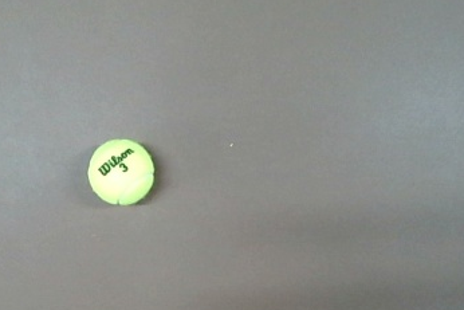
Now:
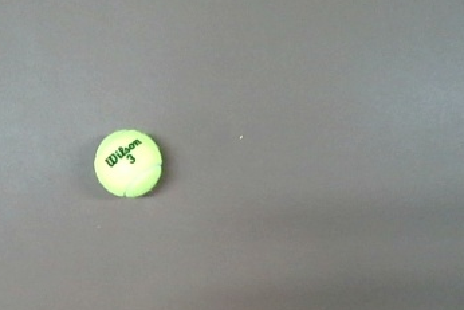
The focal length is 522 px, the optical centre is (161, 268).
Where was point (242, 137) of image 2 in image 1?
[232, 145]
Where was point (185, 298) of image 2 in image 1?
[180, 304]
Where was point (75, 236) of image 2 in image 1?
[71, 244]
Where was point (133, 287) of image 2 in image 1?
[128, 294]
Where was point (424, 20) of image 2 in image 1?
[408, 29]
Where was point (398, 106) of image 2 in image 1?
[385, 113]
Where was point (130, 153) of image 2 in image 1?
[123, 162]
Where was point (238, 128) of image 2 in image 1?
[228, 136]
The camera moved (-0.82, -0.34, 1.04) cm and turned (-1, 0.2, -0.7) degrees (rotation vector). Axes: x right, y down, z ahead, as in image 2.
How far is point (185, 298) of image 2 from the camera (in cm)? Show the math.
Match in image 1: (180, 304)
Lens distortion: small
Corrected for the turn = (180, 304) rotated by (1, -0.2, 0.7) degrees = (178, 295)
Disparity in x = 178 - 185 = -7 px, too small to triangulate
Depth ≈ 59.6 cm
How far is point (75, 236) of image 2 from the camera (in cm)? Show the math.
Match in image 1: (71, 244)
Lens distortion: small
Corrected for the turn = (71, 244) rotated by (1, -0.2, 0.7) degrees = (69, 234)
Disparity in x = 69 - 75 = -6 px, too small to triangulate
Depth ≈ 58.7 cm
